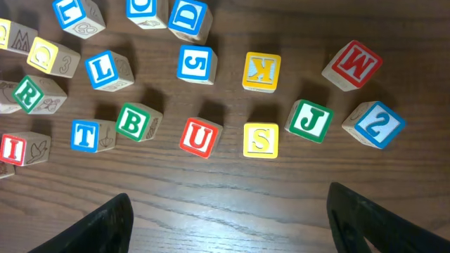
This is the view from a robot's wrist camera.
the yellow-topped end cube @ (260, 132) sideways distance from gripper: right by 32 millimetres
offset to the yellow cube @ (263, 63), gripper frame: right by 34 millimetres / up by 38 millimetres / forward by 130 millimetres
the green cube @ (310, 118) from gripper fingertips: 130 millimetres
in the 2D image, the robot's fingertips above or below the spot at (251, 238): above
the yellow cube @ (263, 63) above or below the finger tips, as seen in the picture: above
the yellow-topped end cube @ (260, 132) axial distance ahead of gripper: 107 millimetres
